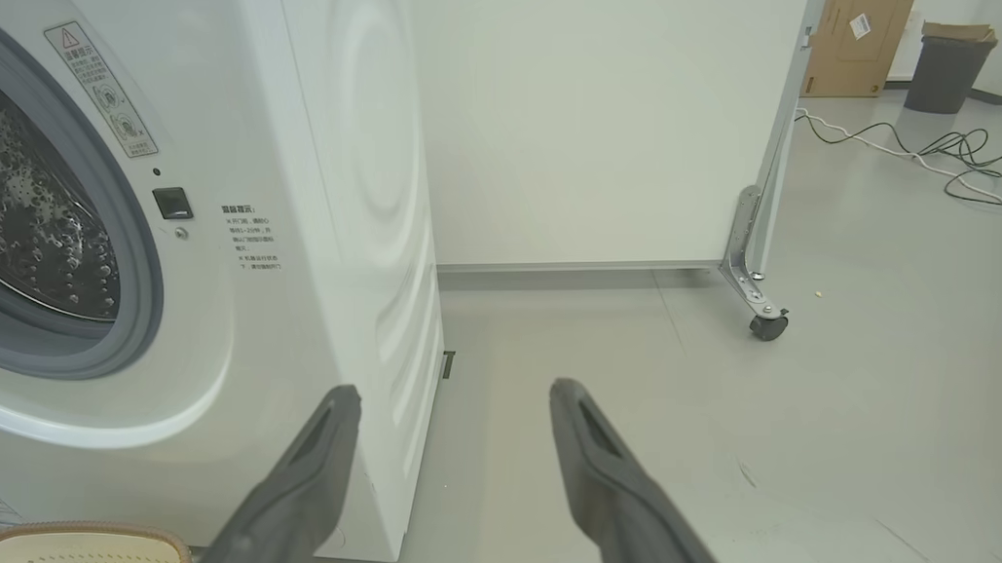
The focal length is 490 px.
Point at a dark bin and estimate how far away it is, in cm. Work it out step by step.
Pixel: (950, 67)
Edges: (917, 60), (978, 74)
Size in pixels = sqrt((978 - 917)^2 + (74 - 60)^2) = 63 px
True size: about 24.1 cm
Distance = focal length * true size / size in pixels = 490 * 24.1 / 63 = 187.4 cm
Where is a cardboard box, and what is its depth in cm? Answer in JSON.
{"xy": [857, 32], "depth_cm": 212.9}
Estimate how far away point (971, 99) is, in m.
2.048
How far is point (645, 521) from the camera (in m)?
0.076
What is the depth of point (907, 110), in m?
2.007
